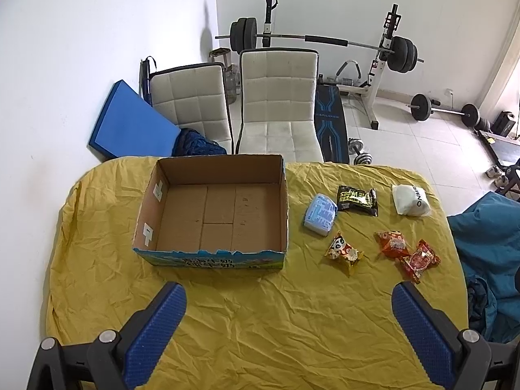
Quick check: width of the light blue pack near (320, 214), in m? The light blue pack near (320, 214): about 0.075 metres.
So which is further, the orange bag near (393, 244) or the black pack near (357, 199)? The black pack, by depth.
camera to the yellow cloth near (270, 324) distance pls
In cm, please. Maybe 49.5 centimetres.
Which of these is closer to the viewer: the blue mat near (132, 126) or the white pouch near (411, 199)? The closer one is the white pouch.
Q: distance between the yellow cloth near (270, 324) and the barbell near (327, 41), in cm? That's roughly 193.4 centimetres.
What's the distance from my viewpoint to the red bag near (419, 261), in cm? Close to 56.4 centimetres.
